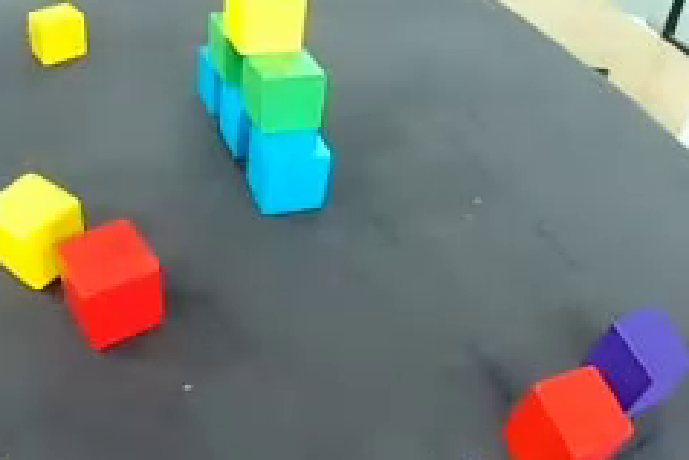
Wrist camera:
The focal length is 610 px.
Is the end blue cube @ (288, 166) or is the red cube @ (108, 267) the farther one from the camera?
The end blue cube, it's more distant.

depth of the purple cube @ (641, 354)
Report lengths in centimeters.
Roughly 19.6 centimetres from the viewpoint.

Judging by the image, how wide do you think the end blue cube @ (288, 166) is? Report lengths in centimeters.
My estimate is 3.6 centimetres.

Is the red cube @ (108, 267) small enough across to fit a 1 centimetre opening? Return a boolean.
False

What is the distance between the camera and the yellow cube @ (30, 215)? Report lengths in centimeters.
The depth is 22.2 centimetres.

